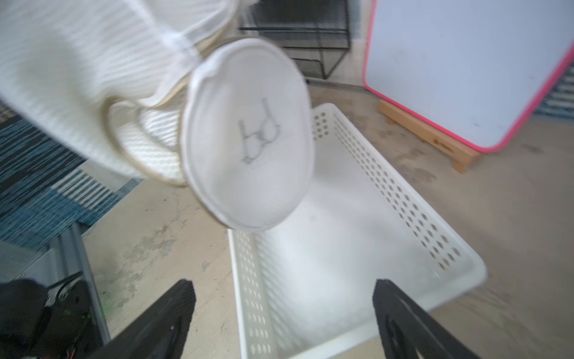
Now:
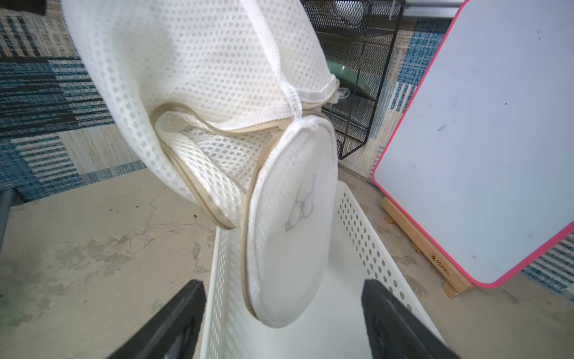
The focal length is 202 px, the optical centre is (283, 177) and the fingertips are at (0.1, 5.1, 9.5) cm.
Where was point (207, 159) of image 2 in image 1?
[150, 139]
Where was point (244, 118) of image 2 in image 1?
[165, 83]
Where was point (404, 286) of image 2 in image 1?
[399, 180]
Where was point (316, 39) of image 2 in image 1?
out of view
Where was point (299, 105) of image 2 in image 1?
[192, 51]
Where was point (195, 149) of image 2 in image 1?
[139, 134]
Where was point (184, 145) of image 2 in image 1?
[130, 134]
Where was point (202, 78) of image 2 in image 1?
[111, 63]
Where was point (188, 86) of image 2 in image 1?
[107, 77]
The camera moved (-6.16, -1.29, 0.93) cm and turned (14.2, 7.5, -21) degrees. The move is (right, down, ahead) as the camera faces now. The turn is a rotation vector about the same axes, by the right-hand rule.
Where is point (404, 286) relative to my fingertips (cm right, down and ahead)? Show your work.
Same point in image 1: (399, 180)
Lens distortion: small
Corrected for the turn = (399, 180) rotated by (-14.2, -7.5, 21) degrees = (355, 266)
Disparity in x = 355 − 404 = -49 px
Pixels from centre = 355 − 283 = 72 px
Depth = (focal length × move right − pixels from centre × move ahead) ÷ disparity = (202 × (-6.16) − 72 × 0.93) ÷ (-49) = (-1244.32 − 66.96) ÷ (-49) = -1311.28 ÷ (-49) = 26.8 cm
Right of the camera ≈ 16.1 cm
Down from the camera ≈ 13.5 cm
From the fingertips = (right, down, depth) − fingertips = (16.1, 13.5, 26.8) − (0.1, 5.1, 9.5) = (16.0, 8.4, 17.3) cm
Would closing now pinch that exact spot? no
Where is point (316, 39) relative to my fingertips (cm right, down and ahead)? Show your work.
Same point in image 1: out of view, so can't triangulate
Estimated depth ≈ 15.4 cm
Right of the camera ≈ 2.5 cm
Down from the camera ≈ -9.8 cm
From the fingertips = (right, down, depth) − fingertips = (2.5, -9.8, 15.4) − (0.1, 5.1, 9.5) = (2.4, -14.9, 5.9) cm
Would closing now pinch that exact spot? no
